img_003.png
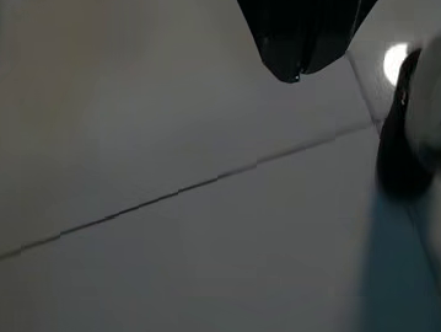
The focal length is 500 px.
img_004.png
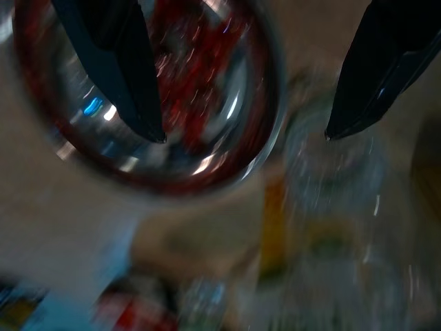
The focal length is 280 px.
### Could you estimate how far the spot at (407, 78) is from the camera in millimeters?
It's roughly 71 mm from the lens.

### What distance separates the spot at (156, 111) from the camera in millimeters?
It's roughly 96 mm from the lens.

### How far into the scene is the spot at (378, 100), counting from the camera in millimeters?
About 79 mm from the camera.

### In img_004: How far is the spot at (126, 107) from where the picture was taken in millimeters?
It's 79 mm away.

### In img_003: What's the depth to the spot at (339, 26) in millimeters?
79 mm, roughly.

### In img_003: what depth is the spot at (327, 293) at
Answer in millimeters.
Estimated at 617 mm.

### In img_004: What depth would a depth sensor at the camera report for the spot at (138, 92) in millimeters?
The spot at (138, 92) sits about 79 mm away.

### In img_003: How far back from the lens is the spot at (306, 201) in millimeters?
Around 608 mm.

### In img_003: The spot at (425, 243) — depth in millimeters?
About 584 mm from the camera.

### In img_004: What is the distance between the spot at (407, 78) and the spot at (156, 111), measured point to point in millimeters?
Estimated: 74 mm.

